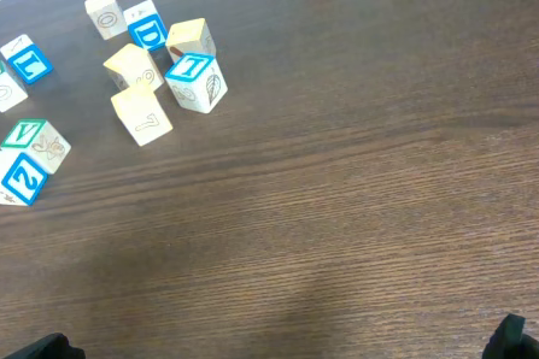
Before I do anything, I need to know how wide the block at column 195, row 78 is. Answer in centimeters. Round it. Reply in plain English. The physical width of the block at column 195, row 78 comes out to 4 cm.
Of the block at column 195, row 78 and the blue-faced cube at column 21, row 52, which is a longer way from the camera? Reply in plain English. Measured from the camera, the farther of the block at column 195, row 78 and the blue-faced cube at column 21, row 52 is the blue-faced cube.
